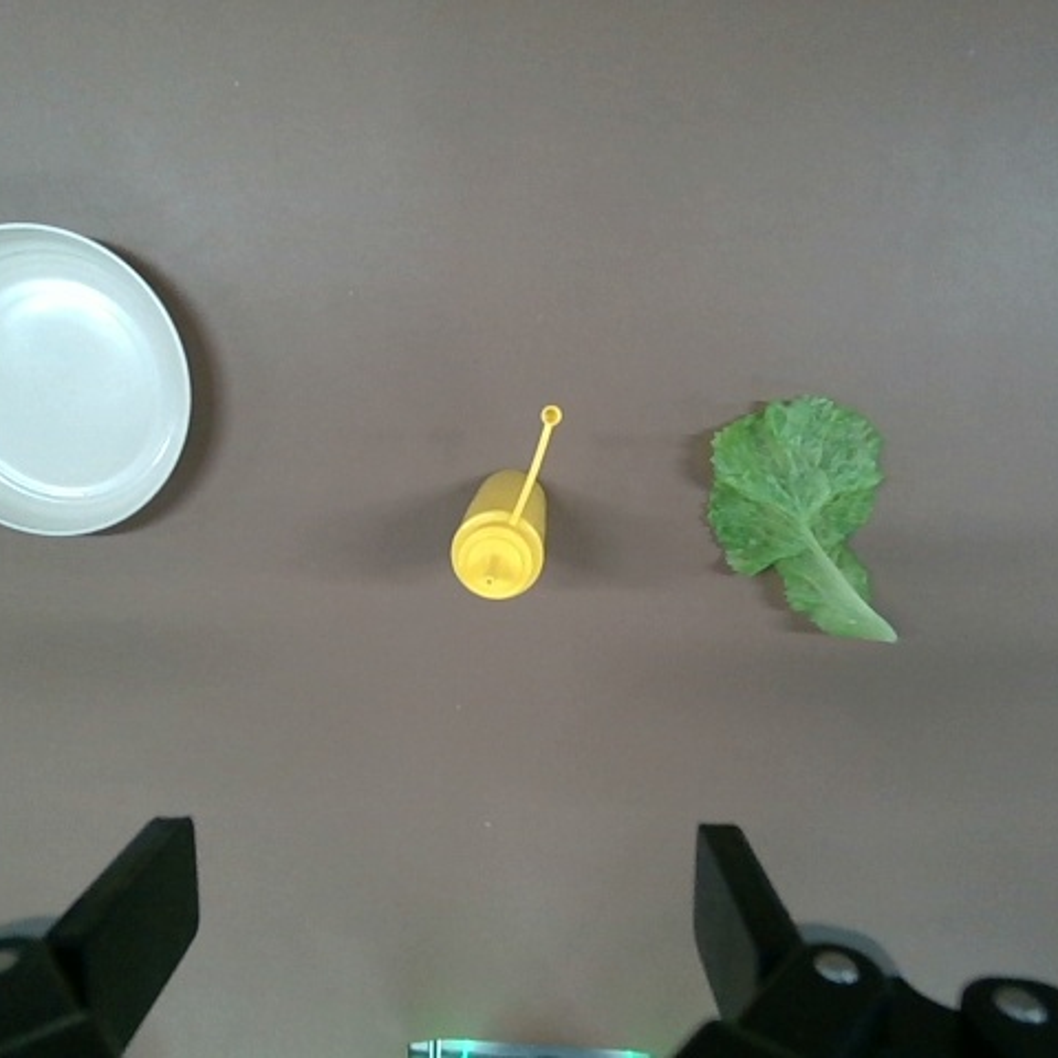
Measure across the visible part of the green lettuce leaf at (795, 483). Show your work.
Real size: about 13.8 cm
Endpoints: (789, 403), (805, 614)
Size in pixels = sqrt((805 - 789)^2 + (614 - 403)^2) = 212 px
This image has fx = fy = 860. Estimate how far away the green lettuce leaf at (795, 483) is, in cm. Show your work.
Distance from the camera = focal length * real size / size in pixels = 860 * 13.8 / 212 = 56.0 cm
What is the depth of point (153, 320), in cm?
54.1
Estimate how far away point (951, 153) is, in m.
0.512
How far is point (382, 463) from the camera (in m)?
0.572
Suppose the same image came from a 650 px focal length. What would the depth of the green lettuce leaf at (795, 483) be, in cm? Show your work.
Distance from the camera = focal length * real size / size in pixels = 650 * 13.8 / 212 = 42.3 cm
